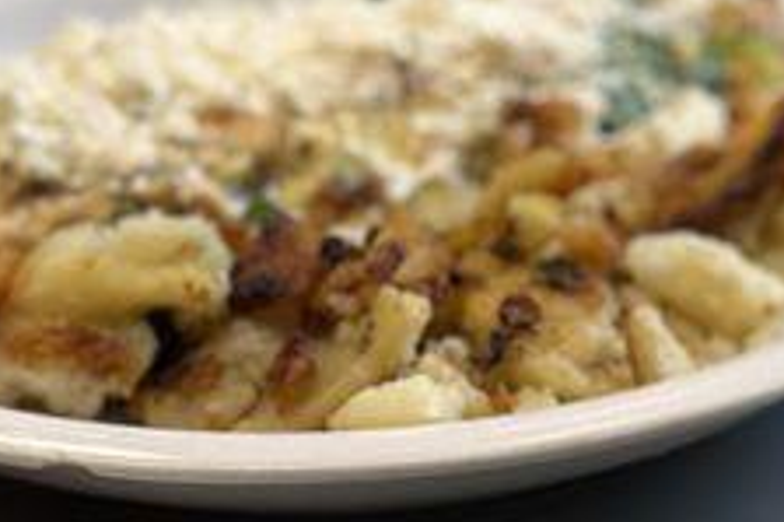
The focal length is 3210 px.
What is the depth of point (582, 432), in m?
0.524
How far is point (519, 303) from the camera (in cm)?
56.5
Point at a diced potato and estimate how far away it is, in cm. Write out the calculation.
Position in the image: (127, 271)
Endpoints: (15, 282), (229, 264)
Span in pixels = sqrt((229 - 15)^2 + (282 - 264)^2) = 215 px
True span ≈ 3.7 cm
Distance = focal length * true span / span in pixels = 3210 * 3.7 / 215 = 55.2 cm
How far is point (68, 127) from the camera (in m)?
0.605
